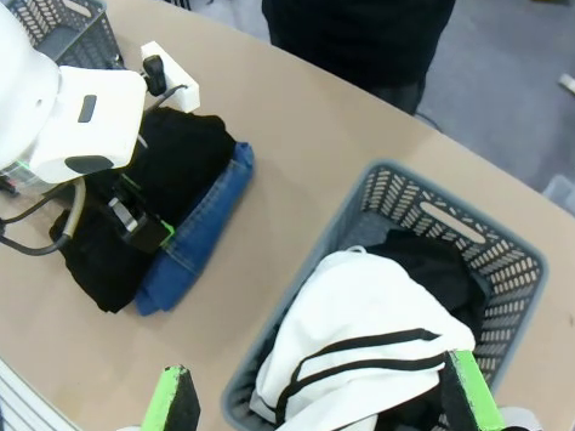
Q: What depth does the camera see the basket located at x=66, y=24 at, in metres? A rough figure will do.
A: I'd estimate 0.59 metres.
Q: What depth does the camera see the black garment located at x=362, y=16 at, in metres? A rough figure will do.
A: I'd estimate 0.58 metres.
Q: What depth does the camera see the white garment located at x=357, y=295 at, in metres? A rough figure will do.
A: I'd estimate 0.40 metres.
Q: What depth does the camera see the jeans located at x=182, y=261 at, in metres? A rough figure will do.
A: I'd estimate 0.48 metres.
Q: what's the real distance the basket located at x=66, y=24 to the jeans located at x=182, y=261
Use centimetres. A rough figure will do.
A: Somewhere around 52 centimetres.
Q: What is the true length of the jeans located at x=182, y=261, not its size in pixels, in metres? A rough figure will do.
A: Estimated 0.23 metres.
